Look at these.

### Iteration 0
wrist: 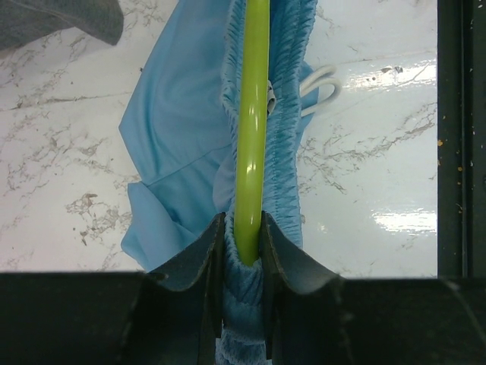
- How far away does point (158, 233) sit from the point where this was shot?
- Estimated at 32.9 cm.
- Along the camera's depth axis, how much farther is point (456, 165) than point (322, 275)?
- Approximately 22.4 cm.
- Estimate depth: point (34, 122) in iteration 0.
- I'd say 43.4 cm.

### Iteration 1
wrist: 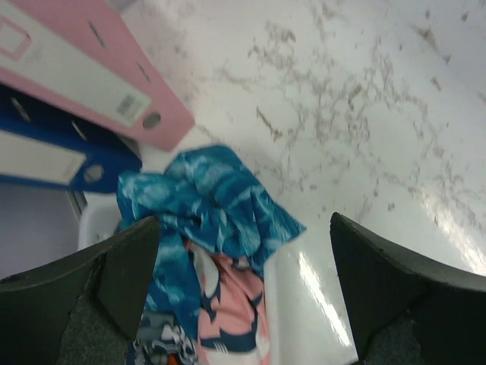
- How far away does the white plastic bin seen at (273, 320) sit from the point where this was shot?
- Looks like 31.0 cm.
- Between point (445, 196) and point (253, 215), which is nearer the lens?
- Point (253, 215), by the look of it.
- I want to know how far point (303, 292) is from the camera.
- Depth: 40.6 cm.
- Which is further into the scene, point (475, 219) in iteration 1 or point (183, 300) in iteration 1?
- It would be point (475, 219) in iteration 1.
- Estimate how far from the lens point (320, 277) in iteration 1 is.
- Close to 40.3 cm.
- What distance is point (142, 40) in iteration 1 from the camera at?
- Maybe 54.6 cm.
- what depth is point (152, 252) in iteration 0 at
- Somewhere near 32.6 cm.
